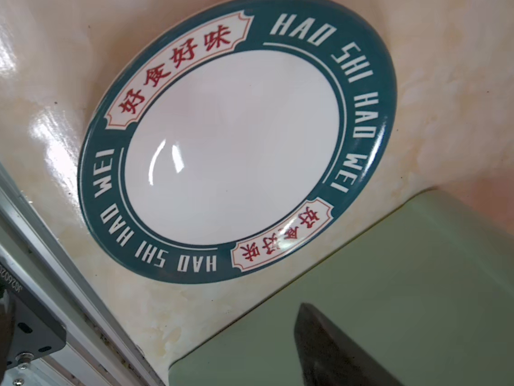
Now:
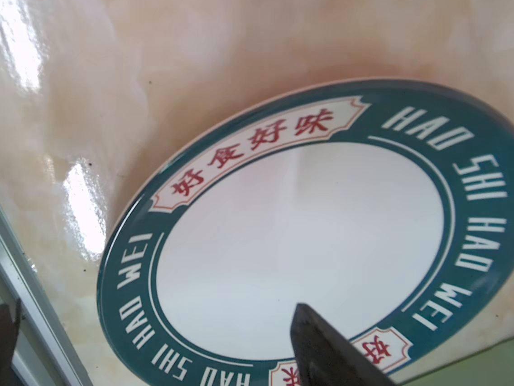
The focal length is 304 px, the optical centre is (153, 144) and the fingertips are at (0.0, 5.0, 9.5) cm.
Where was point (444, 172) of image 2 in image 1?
[327, 63]
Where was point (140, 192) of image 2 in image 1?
[94, 116]
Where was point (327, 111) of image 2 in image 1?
[224, 27]
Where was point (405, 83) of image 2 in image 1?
out of view
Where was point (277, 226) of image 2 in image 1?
[212, 128]
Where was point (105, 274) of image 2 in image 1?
[82, 187]
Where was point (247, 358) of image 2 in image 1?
[212, 243]
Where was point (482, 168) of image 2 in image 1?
[351, 54]
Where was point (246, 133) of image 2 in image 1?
[166, 54]
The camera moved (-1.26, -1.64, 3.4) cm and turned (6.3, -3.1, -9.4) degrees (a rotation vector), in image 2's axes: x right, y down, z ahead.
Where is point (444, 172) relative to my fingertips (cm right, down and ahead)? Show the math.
Same point in image 1: (327, 63)
Lens distortion: small
Corrected for the turn = (327, 63) rotated by (-6.3, 3.1, 9.4) degrees = (355, 127)
Disparity in x = 355 − 444 = -89 px
Pixels from centre = 355 − 153 = 202 px
Depth = (focal length × move right − pixels from centre × move ahead) ÷ disparity = (304 × (-1.26) − 202 × 3.4) ÷ (-89) = (-383.04 − 686.8) ÷ (-89) = -1069.84 ÷ (-89) = 12.0 cm
Right of the camera = (x − centre x) × depth ÷ focal length = (444 − 153) × 12.0 ÷ 304 = 11.5 cm
Down from the camera = (y − centre y) × depth ÷ focal length = (172 − 144) × 12.0 ÷ 304 = 1.1 cm
From the fingertips = (right, down, depth) − fingertips = (11.5, 1.1, 12.0) − (0.0, 5.0, 9.5) = (11.5, -3.9, 2.5) cm
Would the fingertips close on that exact spot? no
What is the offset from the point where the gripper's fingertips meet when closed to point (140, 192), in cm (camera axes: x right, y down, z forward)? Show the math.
Same point in image 1: (94, 116)
Lens distortion: small, but non-square pixels can throw off triangulation
Estimated depth ≈ 10.2 cm
Right of the camera = (x − centre x) × depth ÷ focal length = (140 − 153) × 10.2 ÷ 304 = -0.4 cm
Down from the camera = (y − centre y) × depth ÷ focal length = (192 − 144) × 10.2 ÷ 304 = 1.6 cm
From the fingertips = (right, down, depth) − fingertips = (-0.4, 1.6, 10.2) − (0.0, 5.0, 9.5) = (-0.4, -3.4, 0.7) cm
Would the fingertips close on that exact spot? no
